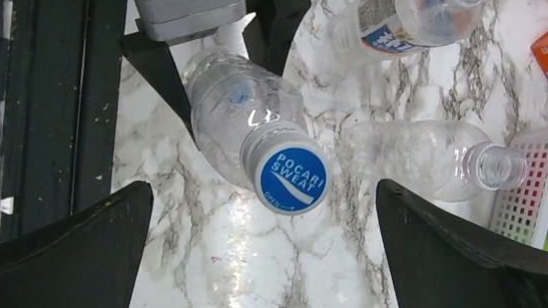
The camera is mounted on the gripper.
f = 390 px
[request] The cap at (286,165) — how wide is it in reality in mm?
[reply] 28 mm.
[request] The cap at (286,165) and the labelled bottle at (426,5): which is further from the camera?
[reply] The labelled bottle.
